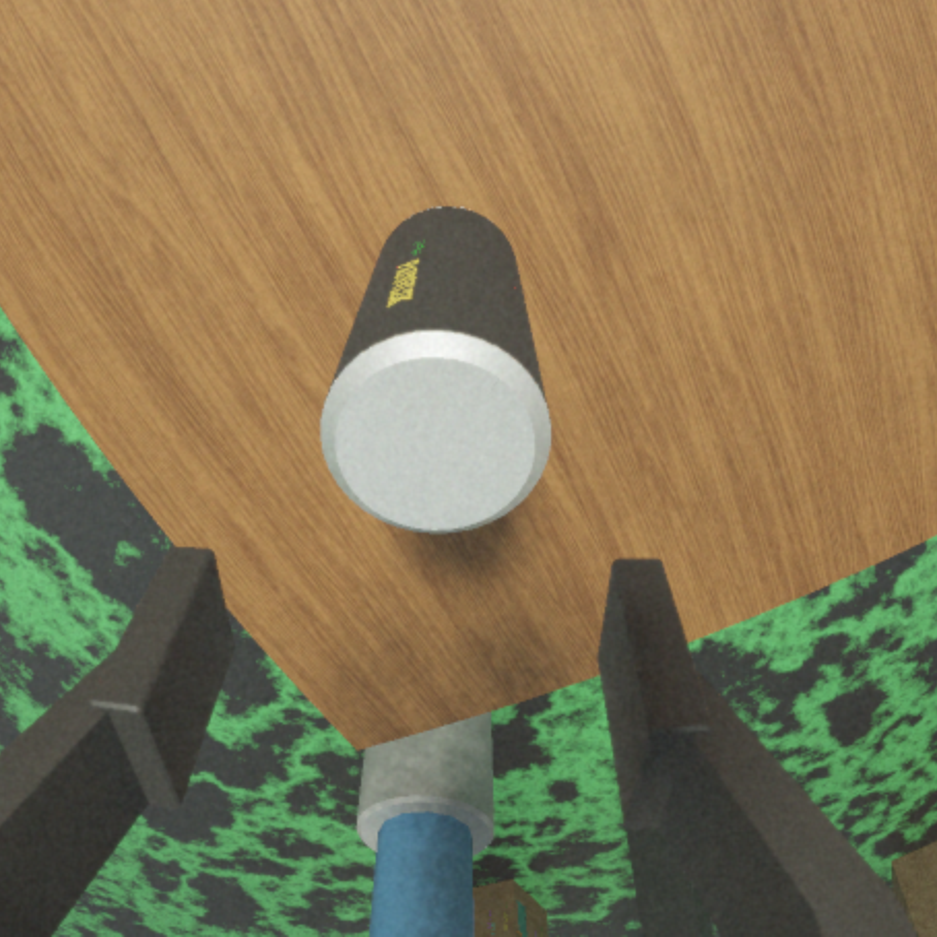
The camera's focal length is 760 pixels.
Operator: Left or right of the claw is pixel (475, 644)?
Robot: right
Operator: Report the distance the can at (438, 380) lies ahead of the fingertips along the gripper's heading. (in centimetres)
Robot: 4.9
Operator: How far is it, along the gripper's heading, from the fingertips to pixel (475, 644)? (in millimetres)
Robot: 190
